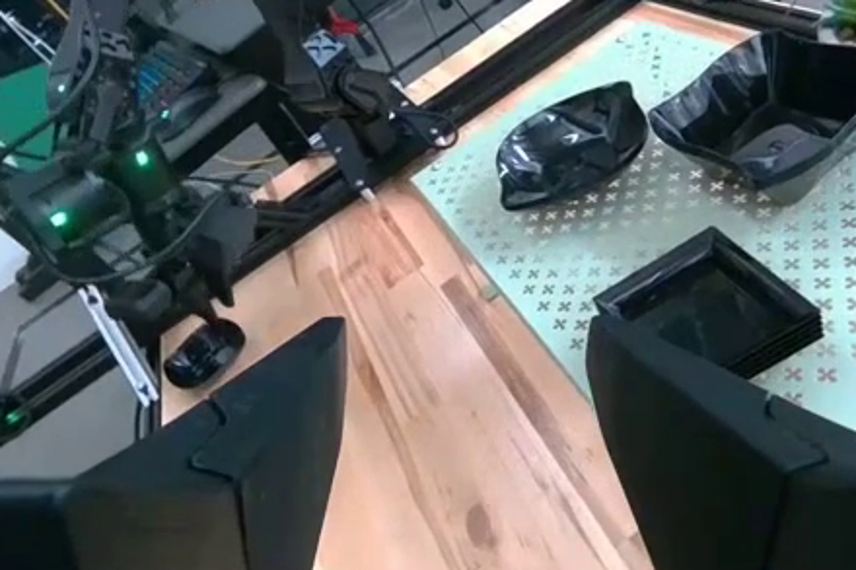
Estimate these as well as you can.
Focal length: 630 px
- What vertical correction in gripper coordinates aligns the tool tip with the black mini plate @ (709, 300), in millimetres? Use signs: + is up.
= -62
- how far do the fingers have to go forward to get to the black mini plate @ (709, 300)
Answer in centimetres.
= 13.8
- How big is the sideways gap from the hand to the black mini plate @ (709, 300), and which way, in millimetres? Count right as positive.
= 110
